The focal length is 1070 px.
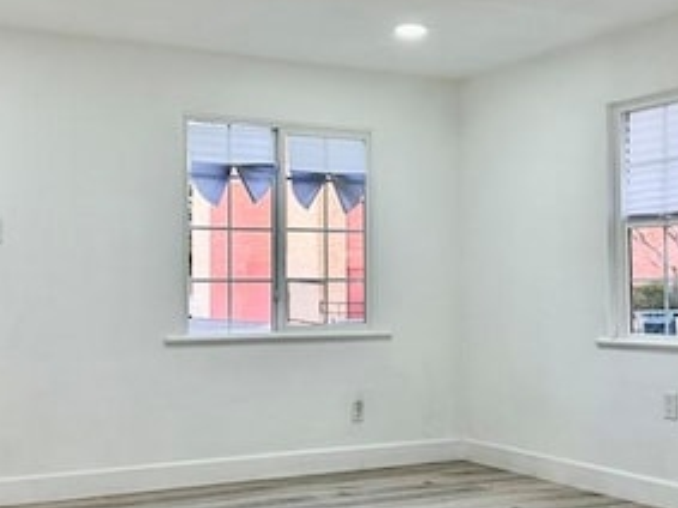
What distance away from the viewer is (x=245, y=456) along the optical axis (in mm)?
6198

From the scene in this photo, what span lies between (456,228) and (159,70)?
2.19 metres

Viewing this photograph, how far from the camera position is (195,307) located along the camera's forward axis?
20.1ft

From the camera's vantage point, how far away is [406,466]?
21.8ft

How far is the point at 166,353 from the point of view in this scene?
601 cm

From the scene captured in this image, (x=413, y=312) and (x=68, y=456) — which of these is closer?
(x=68, y=456)

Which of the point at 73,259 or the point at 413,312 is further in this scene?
the point at 413,312

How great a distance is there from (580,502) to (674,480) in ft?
1.63

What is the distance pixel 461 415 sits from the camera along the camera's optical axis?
6947 mm

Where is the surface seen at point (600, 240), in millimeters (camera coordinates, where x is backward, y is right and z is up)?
(-5788, 1416, 72)

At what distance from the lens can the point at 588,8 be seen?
520cm

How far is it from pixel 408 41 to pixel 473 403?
2368mm

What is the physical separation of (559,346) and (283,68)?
2.30 m

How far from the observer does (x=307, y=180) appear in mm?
6535

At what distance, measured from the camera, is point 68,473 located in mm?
5723

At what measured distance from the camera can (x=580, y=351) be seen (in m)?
5.90

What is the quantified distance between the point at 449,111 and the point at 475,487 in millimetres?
2454

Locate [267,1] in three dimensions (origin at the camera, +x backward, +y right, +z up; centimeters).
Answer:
(-511, -34, 120)

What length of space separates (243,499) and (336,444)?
3.24ft

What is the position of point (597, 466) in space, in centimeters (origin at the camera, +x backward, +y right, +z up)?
(-577, 140, -114)
